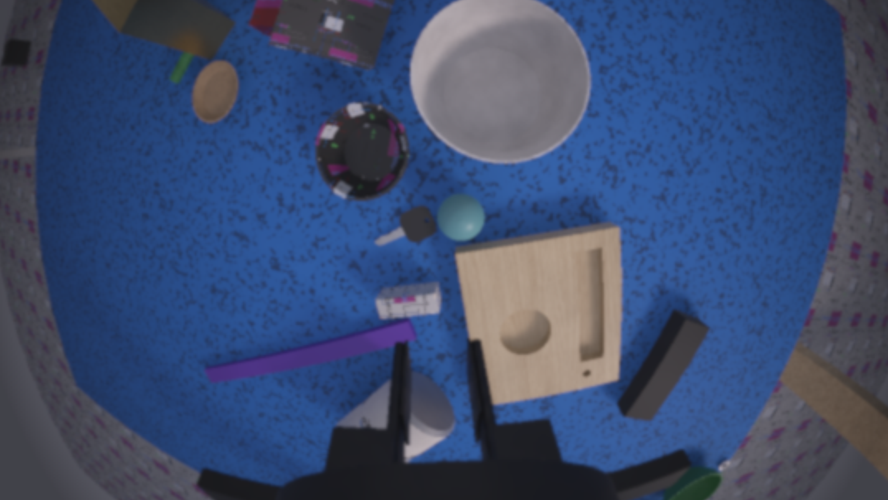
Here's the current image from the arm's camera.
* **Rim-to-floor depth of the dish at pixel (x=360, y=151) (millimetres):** 30
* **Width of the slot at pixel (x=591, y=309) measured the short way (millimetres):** 24
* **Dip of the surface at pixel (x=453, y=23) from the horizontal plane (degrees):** 83
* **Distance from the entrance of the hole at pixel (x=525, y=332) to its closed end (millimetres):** 12
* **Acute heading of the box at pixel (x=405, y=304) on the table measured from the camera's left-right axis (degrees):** 9
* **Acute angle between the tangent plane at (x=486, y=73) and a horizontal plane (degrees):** 0
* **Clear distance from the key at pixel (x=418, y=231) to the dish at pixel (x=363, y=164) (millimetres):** 29
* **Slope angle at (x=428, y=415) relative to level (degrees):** 89
